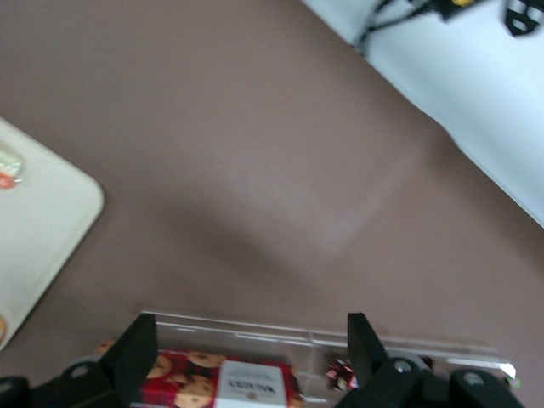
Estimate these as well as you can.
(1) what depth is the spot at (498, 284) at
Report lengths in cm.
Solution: 48.6 centimetres
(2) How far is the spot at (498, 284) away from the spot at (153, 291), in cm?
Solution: 50.0 centimetres
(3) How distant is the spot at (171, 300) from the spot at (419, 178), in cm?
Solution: 38.8 centimetres
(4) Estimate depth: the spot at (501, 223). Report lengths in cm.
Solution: 48.6 centimetres
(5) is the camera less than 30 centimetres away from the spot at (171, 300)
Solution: no
